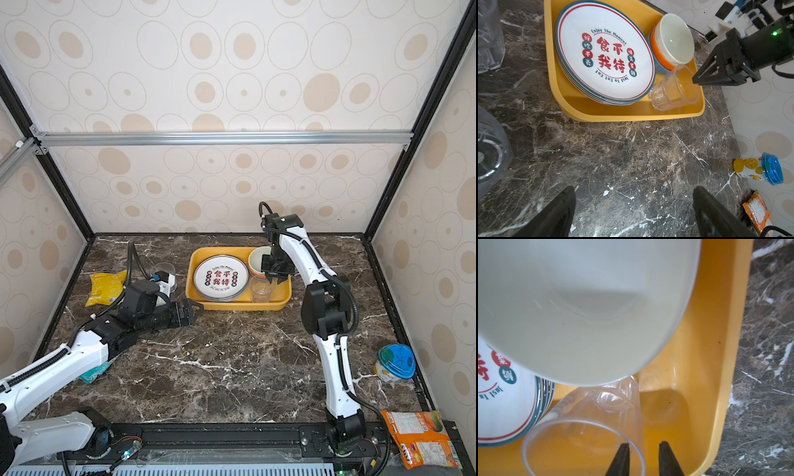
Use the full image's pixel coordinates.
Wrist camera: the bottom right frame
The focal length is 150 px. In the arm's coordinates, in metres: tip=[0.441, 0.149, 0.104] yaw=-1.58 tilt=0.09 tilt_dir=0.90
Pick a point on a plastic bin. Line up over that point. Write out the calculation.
Plastic bin: at (718, 373)
Spot straight below the gripper: (648, 381)
Gap right in the image ≈ 0.048 m
Gap up in the image ≈ 0.042 m
Image right, in the arm's axes = (cos(yaw), sin(yaw)) = (cos(-1.58), sin(-1.58)) = (-0.009, -1.000)
Image up, in the arm's axes = (-sin(yaw), cos(yaw)) = (1.000, -0.009)
Move = gap right × image right + gap up × image up = 0.048 × (-0.009, -1.000) + 0.042 × (1.000, -0.009) = (0.042, -0.048) m
New position = tip + move = (0.441, 0.149) + (0.042, -0.048) = (0.483, 0.101) m
Length of the move = √(0.042² + (-0.048)²) = 0.064 m
Lined up before the move (within 0.02 m)? 0.064 ≥ 0.02, so no
